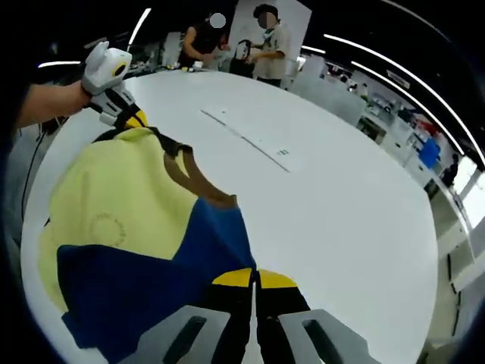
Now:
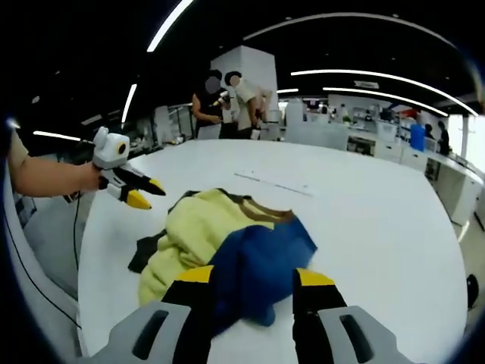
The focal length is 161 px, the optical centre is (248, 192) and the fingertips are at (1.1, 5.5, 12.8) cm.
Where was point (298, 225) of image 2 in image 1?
[236, 220]
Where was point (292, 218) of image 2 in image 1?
[230, 208]
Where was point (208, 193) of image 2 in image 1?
[133, 133]
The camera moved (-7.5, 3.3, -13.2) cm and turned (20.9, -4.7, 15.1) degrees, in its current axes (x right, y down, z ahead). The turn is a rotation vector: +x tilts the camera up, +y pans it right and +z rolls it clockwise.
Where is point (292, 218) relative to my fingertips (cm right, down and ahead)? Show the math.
Match in image 1: (230, 208)
Lens distortion: small
Corrected for the turn = (230, 208) rotated by (-20.9, 4.7, -15.1) degrees = (256, 275)
Shift in y = 275 - 218 = 57 px
Pixels from centre = 275 - 192 = 83 px
Depth = (focal length × move down - pixels from centre × move ahead) / shift = (161 × 3.3 - 83 × (-13.2)) / 57 = (531.3 - (-1095.6)) / 57 = 1626.9 / 57 = 28.5 cm
Right of the camera ≈ 7.9 cm
Down from the camera ≈ 4.8 cm
Offset = (right, down, depth) - fingertips = (7.9, 4.8, 28.5) - (1.1, 5.5, 12.8) = (6.8, -0.7, 15.7) cm
Between the fingers? no
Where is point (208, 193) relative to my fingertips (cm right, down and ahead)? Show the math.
Match in image 1: (133, 133)
Lens distortion: too large to triangulate
Depth by eye ≈ 33.7 cm
Right of the camera ≈ -8.8 cm
Down from the camera ≈ 0.2 cm
Offset = (right, down, depth) - fingertips = (-8.8, 0.2, 33.7) - (1.1, 5.5, 12.8) = (-9.9, -5.3, 20.9) cm
Between the fingers? no
